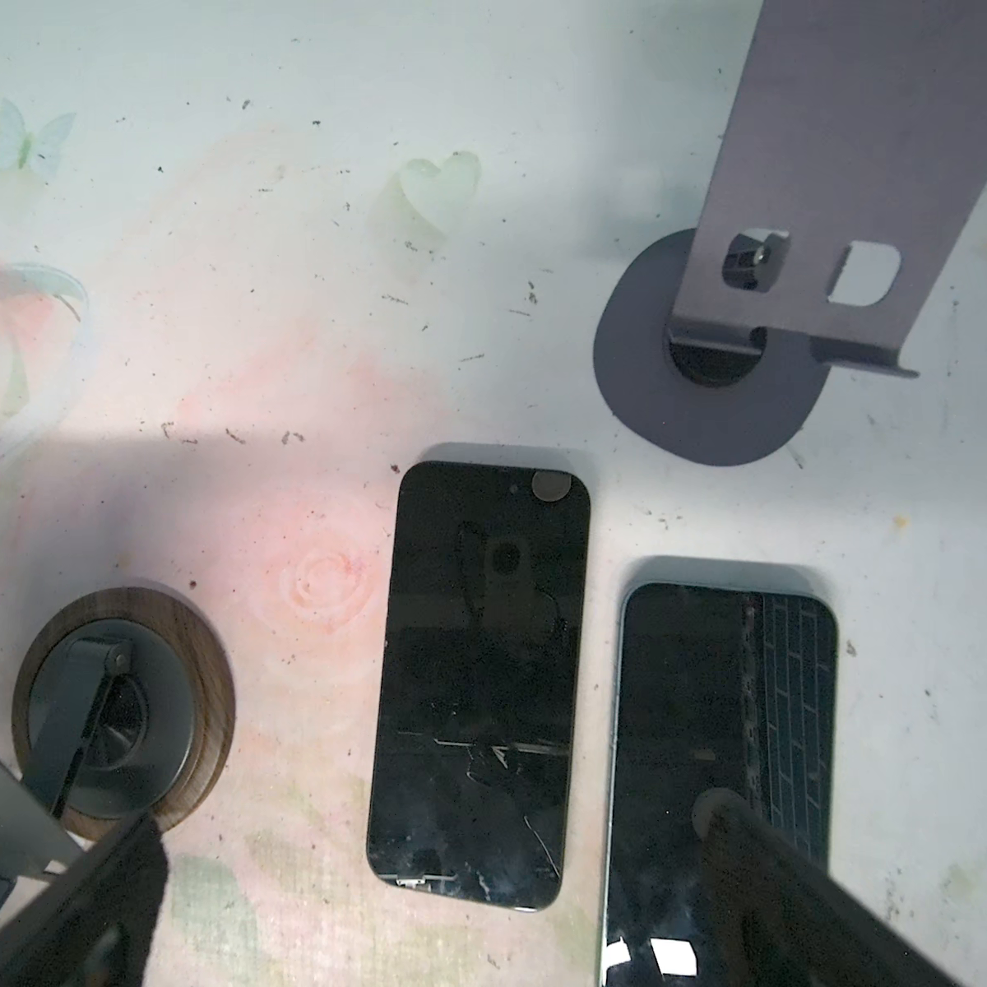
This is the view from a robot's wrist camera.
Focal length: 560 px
[INFO] width across the cracked phone at (475, 684): 2.8 inches
[INFO] distance from camera to the cracked phone at (475, 684): 8.2 inches
[INFO] the smartphone at (734, 725) camera range: 7.7 inches
[INFO] 3D dist the cracked phone at (475, 684) to the smartphone at (734, 725): 3.6 inches
